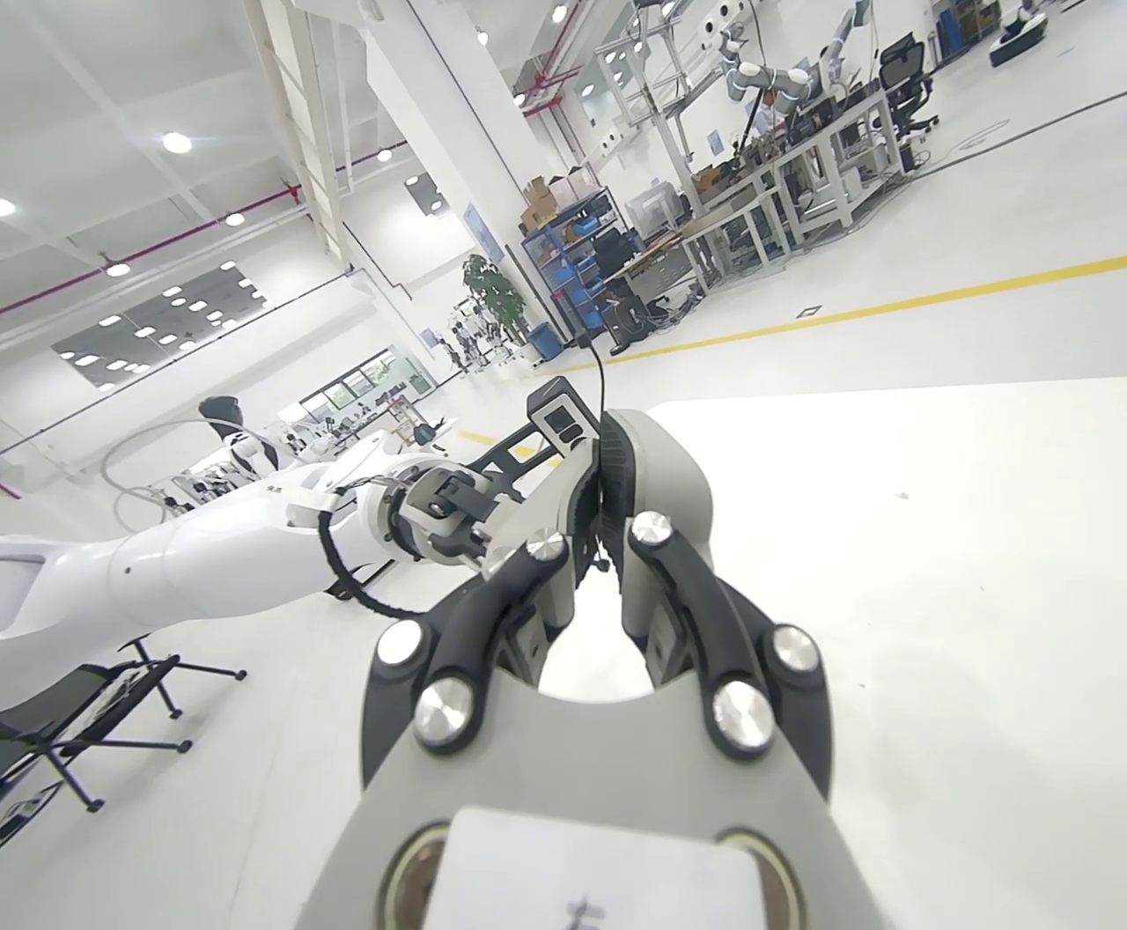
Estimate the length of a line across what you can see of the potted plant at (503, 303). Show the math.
Real size ≈ 125.7 cm
Edge pixels: (465, 260), (527, 331)
Apparent size = √((527 − 465)² + (331 − 260)²) = 94 px
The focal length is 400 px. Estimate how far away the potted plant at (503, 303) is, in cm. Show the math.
Depth = focal length × real size ÷ apparent size = 400 × 125.7 ÷ 94 = 534.9 cm
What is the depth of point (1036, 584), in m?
0.26
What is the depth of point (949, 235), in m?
2.30
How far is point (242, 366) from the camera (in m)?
5.77
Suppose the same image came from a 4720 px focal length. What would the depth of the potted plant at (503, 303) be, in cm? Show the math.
Depth = focal length × real size ÷ apparent size = 4720 × 125.7 ÷ 94 = 6311.7 cm
